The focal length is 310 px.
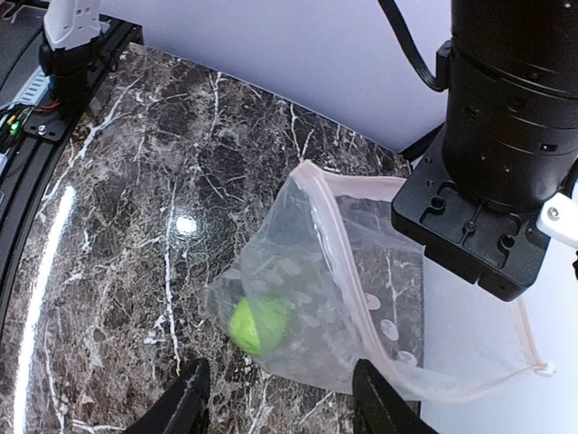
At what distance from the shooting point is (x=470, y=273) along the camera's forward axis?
0.104m

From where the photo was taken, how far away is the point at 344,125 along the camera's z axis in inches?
28.08

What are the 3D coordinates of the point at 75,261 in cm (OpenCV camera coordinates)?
(-26.1, 5.6, 33.2)

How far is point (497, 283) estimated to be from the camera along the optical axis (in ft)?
0.311

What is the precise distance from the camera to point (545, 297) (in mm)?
383

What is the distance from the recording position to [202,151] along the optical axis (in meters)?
0.475

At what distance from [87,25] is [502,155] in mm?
398

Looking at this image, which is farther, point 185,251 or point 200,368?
point 185,251

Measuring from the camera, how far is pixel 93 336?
31.3 cm

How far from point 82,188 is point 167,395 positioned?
39.3 cm

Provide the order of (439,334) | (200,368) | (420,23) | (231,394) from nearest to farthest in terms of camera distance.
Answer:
(200,368), (231,394), (420,23), (439,334)

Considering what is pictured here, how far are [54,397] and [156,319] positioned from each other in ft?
0.573

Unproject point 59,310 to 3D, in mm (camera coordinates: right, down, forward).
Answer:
(-272, 114, 302)

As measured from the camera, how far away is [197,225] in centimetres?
43.1

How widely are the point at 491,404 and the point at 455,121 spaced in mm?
571

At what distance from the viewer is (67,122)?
372 mm

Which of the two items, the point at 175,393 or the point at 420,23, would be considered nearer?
the point at 175,393

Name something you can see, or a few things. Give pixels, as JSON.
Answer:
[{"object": "bag", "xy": [361, 299]}]
